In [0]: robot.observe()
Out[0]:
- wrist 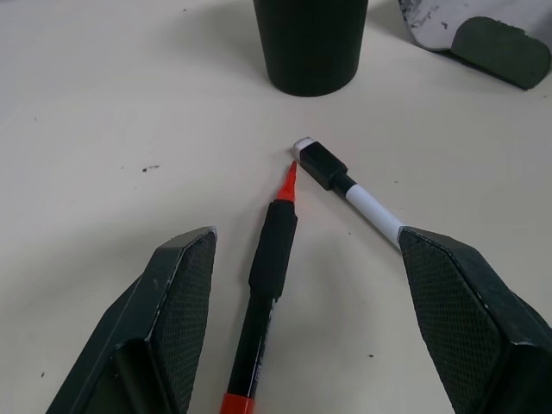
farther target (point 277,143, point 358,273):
point 277,143
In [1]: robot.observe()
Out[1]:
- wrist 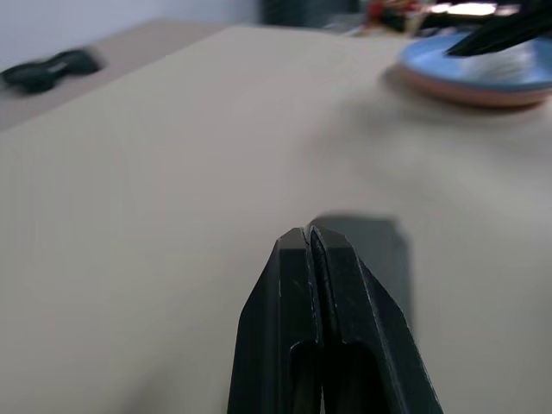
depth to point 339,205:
248 mm
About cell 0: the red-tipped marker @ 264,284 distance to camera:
138 mm
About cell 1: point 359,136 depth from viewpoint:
323 mm
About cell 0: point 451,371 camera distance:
74 mm
